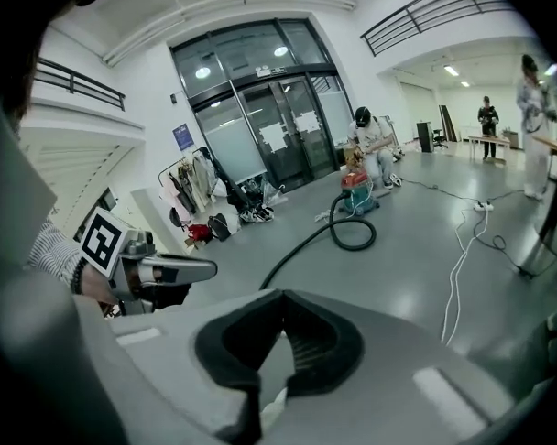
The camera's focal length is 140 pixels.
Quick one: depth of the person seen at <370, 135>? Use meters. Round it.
1.4 m
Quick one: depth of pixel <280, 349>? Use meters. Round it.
0.6 m
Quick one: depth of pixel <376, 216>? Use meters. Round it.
1.2 m
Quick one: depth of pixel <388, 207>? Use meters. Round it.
1.3 m
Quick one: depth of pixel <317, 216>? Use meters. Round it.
1.6 m
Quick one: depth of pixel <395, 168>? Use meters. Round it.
2.1 m
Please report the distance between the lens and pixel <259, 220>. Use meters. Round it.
2.2 m
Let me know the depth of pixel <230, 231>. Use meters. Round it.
2.3 m
